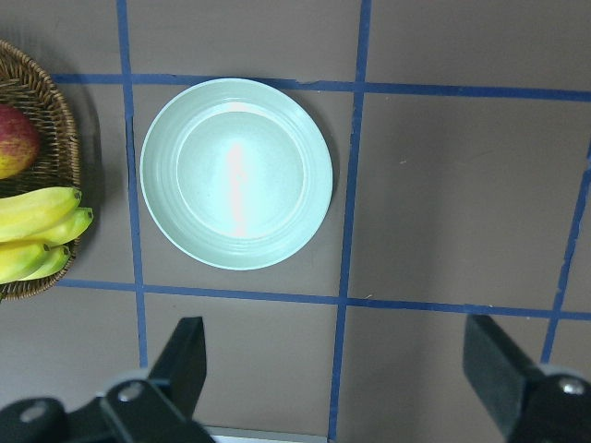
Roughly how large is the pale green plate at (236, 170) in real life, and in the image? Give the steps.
Physical span ~ 19.6 cm
Opposite edges: (236, 78), (236, 269)
Span in the image = 269 - 78 = 191 px
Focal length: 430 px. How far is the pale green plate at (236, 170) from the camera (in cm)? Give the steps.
Distance = focal length * physical span / span in the image = 430 * 19.6 / 191 = 44.1 cm
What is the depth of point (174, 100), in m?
0.420
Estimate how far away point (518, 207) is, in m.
0.453
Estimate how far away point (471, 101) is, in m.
0.428
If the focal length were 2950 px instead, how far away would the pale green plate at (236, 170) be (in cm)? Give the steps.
Distance = focal length * physical span / span in the image = 2950 * 19.6 / 191 = 302.7 cm
